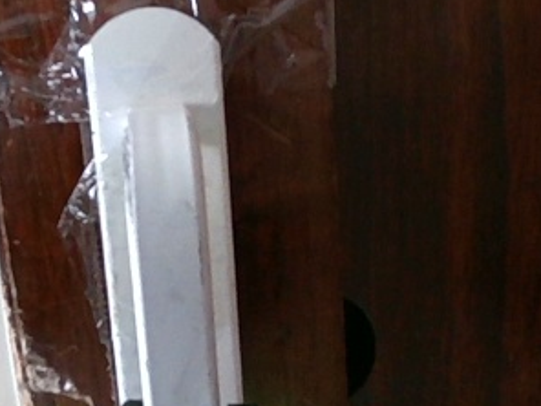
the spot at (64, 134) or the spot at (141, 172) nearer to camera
spot at (141, 172)
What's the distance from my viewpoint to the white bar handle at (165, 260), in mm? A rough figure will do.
133
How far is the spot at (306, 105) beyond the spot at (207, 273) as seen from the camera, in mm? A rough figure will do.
27
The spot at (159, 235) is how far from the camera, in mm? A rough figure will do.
133
